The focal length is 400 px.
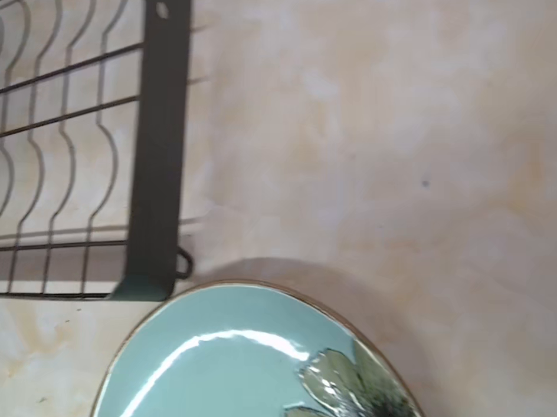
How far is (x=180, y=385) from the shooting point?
22.3cm

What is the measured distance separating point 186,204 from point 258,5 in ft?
0.43

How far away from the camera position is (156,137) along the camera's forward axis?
8.25 inches

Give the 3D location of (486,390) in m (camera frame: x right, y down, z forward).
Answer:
(0.090, 0.076, 0.187)

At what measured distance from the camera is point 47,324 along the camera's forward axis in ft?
0.90

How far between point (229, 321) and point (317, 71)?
148 mm

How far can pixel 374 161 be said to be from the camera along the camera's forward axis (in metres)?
0.23

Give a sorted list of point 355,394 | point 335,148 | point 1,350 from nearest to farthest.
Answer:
point 355,394, point 335,148, point 1,350

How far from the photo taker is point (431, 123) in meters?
0.22

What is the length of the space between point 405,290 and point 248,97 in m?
0.14

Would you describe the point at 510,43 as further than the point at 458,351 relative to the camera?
Yes

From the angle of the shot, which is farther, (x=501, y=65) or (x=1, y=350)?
(x=1, y=350)

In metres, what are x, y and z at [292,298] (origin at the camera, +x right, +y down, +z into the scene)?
(0.006, 0.043, 0.202)

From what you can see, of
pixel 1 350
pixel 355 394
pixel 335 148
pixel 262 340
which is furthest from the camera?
pixel 1 350

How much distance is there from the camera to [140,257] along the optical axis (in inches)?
7.49

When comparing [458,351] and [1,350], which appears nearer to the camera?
[458,351]

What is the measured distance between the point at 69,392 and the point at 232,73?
0.778ft

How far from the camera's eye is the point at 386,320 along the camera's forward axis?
0.21 meters

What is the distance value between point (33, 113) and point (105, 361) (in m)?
0.21

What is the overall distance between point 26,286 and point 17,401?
0.08m

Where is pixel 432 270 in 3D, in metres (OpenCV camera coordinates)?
(0.073, 0.029, 0.205)

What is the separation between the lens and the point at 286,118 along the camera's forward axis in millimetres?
247

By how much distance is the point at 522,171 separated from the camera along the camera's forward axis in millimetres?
203
